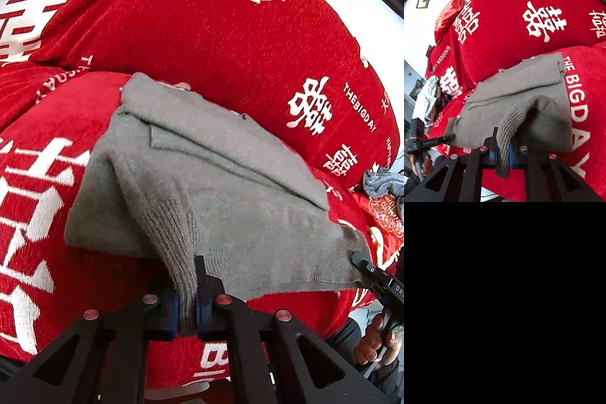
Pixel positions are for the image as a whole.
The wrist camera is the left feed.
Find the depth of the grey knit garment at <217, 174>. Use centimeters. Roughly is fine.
Maybe 22 centimeters.
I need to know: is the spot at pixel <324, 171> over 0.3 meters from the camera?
Yes
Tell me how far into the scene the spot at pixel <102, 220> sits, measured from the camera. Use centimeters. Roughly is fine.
The spot at pixel <102, 220> sits about 12 centimeters away.
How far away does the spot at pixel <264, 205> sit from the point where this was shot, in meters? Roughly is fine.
I'd say 0.23 meters.
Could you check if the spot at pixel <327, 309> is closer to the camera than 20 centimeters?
No
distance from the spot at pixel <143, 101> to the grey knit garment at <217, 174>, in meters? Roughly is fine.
My estimate is 0.14 meters.
